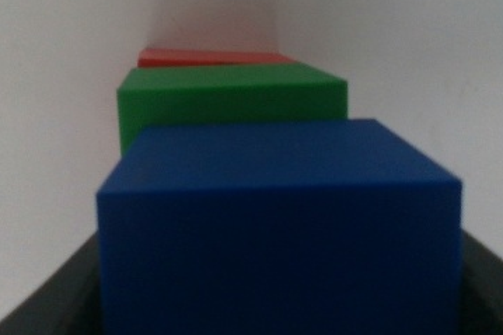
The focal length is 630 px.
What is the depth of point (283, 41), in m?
0.232
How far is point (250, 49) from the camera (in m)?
0.231
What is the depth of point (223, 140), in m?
0.127
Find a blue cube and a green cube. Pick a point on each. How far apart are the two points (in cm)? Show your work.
Blue cube: at (279, 237), depth ~ 9.3 cm
Green cube: at (227, 98), depth ~ 14.7 cm
Gap in the image plane ~ 2.3 cm
Depth gap = 14.7 - 9.3 = 5.4 cm
Straight-line distance = sqrt(gap in the image plane**2 + depth gap**2) = sqrt(2.3**2 + 5.4**2) = 5.9 cm
